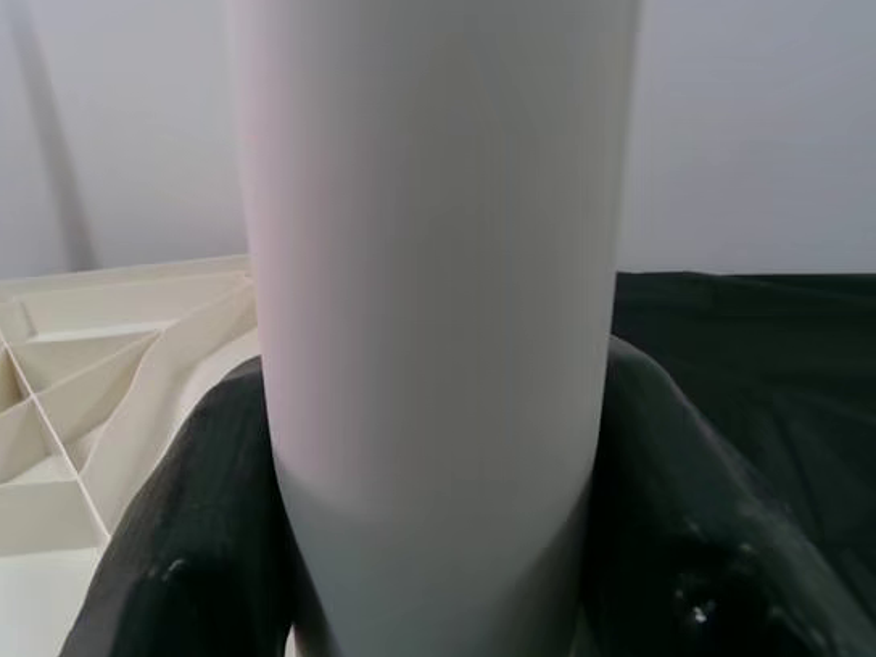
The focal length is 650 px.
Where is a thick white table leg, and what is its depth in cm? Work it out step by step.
Pixel: (430, 388)
Edges: (260, 315), (609, 315)
Apparent span = 609 - 260 = 349 px
Physical span ≈ 3.2 cm
Distance from the camera = focal length · physical span / apparent span = 650 · 3.2 / 349 = 6.0 cm
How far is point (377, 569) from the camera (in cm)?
6.0
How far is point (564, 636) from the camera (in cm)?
6.7
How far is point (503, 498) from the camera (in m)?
0.058
